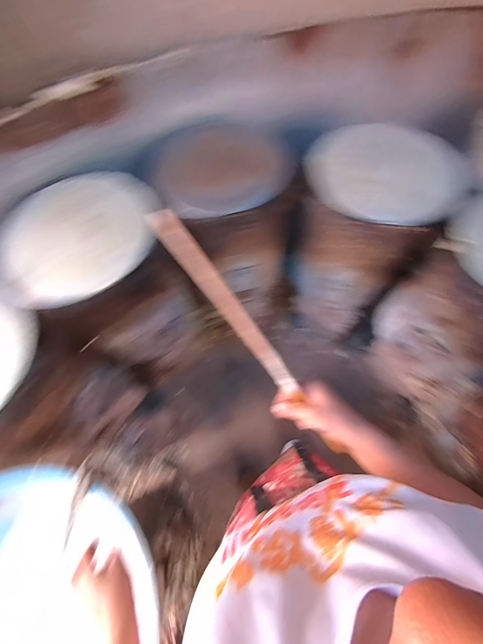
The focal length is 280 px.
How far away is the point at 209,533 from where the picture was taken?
1162 millimetres

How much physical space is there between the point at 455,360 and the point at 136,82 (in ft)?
3.96

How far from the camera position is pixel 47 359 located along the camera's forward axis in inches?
25.67

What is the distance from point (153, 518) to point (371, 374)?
3.573 ft

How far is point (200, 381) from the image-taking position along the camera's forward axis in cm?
140.7

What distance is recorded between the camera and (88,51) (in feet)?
2.42

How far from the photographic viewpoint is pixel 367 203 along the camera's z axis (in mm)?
731

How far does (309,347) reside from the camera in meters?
1.47

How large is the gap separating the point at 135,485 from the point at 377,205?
4.412 feet

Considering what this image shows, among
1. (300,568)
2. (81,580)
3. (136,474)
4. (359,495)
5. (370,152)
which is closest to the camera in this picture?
(300,568)

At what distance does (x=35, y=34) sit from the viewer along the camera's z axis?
0.68 m

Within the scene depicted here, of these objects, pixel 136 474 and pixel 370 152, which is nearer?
pixel 370 152

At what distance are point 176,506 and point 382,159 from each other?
54.18 inches

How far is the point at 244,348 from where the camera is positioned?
57.08 inches

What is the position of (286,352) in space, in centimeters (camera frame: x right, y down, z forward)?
(24.2, 16.2, 150.2)

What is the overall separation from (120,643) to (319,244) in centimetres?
92.0

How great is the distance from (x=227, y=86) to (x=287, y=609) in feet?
3.47

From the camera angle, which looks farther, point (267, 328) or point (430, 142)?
point (267, 328)

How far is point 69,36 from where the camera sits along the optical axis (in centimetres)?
70.7

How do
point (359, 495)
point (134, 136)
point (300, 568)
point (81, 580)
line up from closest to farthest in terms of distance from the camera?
point (300, 568) < point (359, 495) < point (81, 580) < point (134, 136)

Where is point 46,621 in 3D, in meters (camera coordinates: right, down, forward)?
(-0.398, 0.612, 0.570)

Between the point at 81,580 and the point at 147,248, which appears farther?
the point at 147,248

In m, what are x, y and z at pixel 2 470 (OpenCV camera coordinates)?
(-0.536, 0.334, 0.627)
